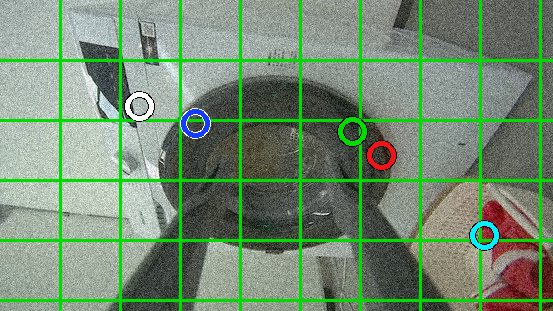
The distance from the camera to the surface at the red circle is 18 inches.
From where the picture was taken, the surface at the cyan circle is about 18 inches away.
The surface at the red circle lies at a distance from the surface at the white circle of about 19 inches.
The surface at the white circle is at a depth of 17 inches.
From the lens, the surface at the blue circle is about 16 inches away.
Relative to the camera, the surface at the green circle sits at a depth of 17 inches.
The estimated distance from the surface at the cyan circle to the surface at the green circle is 14 inches.
